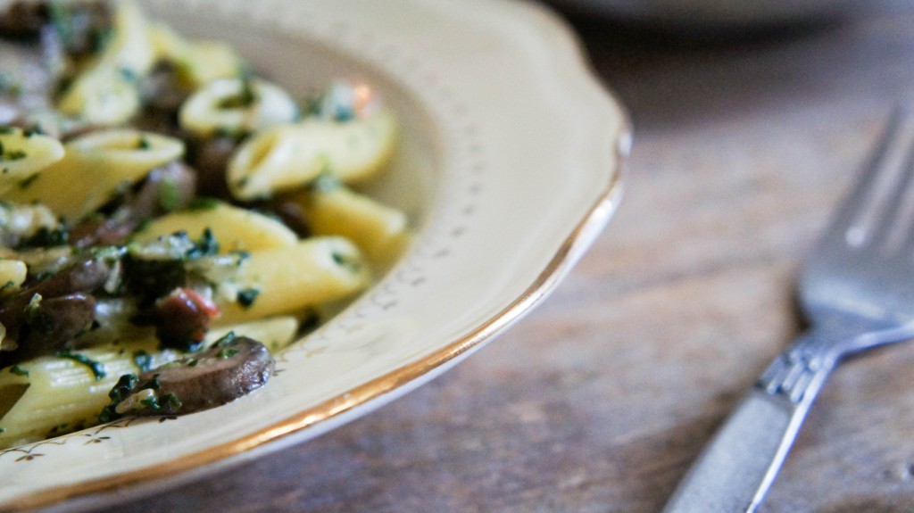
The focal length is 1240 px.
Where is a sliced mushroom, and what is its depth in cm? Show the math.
Position in the image: (197, 381)
Endpoints: (113, 406), (272, 359)
Size in pixels = √((272 − 113)² + (406 − 359)²) = 166 px
True size ≈ 2.9 cm
Distance from the camera = focal length × true size ÷ size in pixels = 1240 × 2.9 ÷ 166 = 21.7 cm
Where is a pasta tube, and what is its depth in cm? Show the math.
Position in the image: (96, 169)
Endpoints: (6, 199), (177, 139)
Size in pixels = √((177 − 6)² + (199 − 139)²) = 181 px
True size ≈ 3.9 cm
Distance from the camera = focal length × true size ÷ size in pixels = 1240 × 3.9 ÷ 181 = 26.7 cm
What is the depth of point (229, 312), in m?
0.261
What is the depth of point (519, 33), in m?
0.333
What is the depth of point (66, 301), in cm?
22.8
